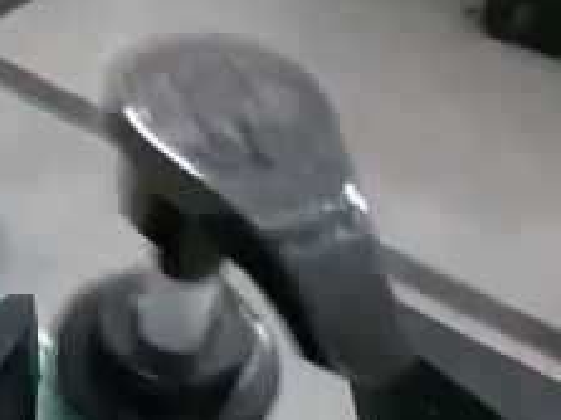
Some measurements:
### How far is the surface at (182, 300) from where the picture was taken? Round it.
4 in

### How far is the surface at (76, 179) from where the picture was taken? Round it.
64 in

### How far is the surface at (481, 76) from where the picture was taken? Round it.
89 in

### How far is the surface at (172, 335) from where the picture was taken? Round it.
4 in

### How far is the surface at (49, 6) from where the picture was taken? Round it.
82 in

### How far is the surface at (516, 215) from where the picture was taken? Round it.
73 in

